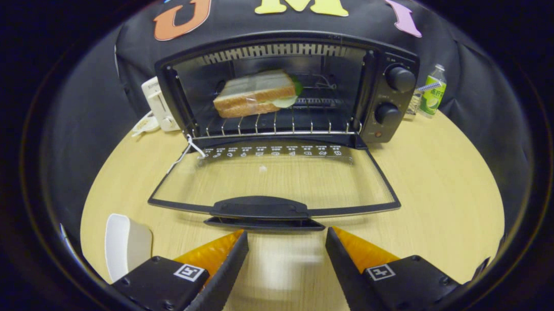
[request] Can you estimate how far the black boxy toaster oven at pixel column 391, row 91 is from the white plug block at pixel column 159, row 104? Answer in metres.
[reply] 0.382 m.
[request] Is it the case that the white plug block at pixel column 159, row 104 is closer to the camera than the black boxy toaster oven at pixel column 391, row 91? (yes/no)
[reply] No.
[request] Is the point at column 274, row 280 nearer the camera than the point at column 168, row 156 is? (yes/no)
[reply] Yes.
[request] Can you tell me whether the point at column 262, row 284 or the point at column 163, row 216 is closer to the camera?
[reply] The point at column 262, row 284.
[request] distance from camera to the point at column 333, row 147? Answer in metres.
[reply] 0.235 m.
